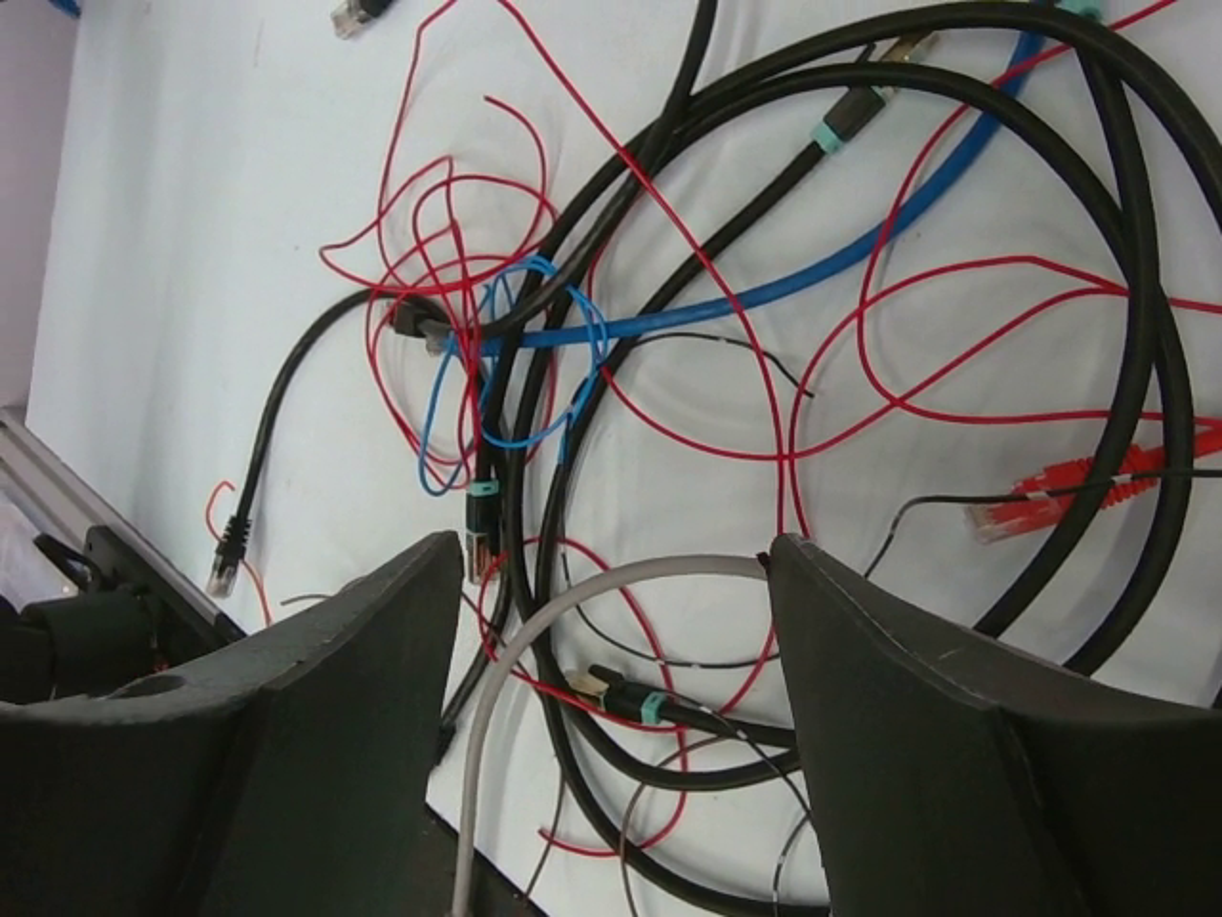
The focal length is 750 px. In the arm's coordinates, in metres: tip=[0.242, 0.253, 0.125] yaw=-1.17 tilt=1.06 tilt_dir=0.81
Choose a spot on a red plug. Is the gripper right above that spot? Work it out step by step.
Red plug: at (999, 520)
Spot straight below the gripper: (811, 528)
Offset right in the image ~ 0.056 m
Offset up in the image ~ 0.004 m
Image right, in the arm's axes = (cos(yaw), sin(yaw)) = (cos(-1.17), sin(-1.17)) = (0.390, -0.921)
Image up, in the arm's axes = (-sin(yaw), cos(yaw)) = (0.921, 0.390)
Move = offset right * image right + offset up * image up = 0.056 * (0.390, -0.921) + 0.004 * (0.921, 0.390) = (0.026, -0.050) m
Goal = tip + move = (0.242, 0.253) + (0.026, -0.050) = (0.268, 0.203) m
Distance to move = sqrt(0.026**2 + (-0.050)**2) = 0.056 m
Lined up (within 0.02 m)? 0.056 >= 0.02, so no
